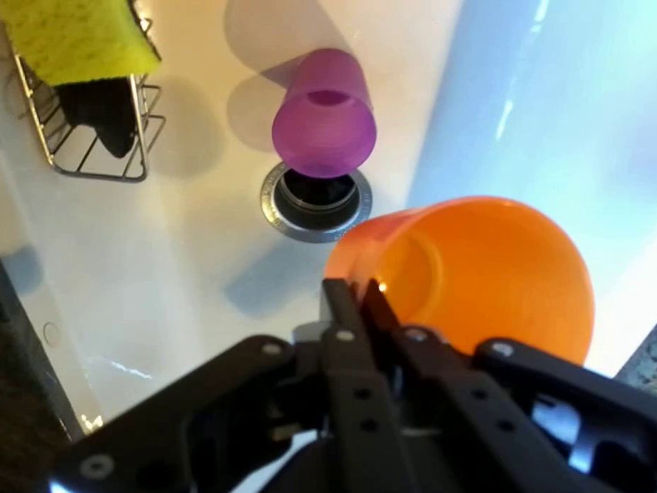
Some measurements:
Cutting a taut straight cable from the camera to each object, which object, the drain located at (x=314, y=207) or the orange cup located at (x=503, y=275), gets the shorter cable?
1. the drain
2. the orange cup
2

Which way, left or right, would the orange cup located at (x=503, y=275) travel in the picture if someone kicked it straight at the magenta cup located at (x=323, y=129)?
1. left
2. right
1

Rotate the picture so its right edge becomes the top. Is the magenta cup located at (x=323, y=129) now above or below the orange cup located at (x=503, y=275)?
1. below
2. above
1

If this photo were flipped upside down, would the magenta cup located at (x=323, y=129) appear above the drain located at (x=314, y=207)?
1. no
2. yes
1

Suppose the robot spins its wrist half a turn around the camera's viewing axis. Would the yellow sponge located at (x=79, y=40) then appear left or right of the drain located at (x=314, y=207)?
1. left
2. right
2

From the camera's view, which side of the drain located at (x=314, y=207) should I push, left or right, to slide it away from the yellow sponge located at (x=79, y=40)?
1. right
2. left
2

